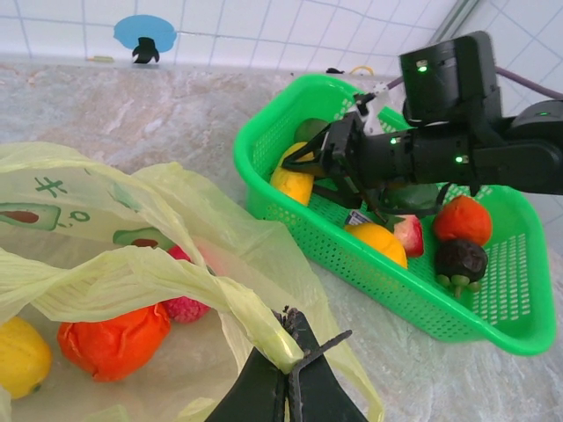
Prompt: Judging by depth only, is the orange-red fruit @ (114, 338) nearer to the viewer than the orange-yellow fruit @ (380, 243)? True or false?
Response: True.

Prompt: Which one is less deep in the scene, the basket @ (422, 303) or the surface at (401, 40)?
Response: The basket @ (422, 303).

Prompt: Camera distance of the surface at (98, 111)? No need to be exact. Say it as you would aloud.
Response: Forty-four centimetres.

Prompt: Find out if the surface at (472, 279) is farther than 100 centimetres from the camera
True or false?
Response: False.

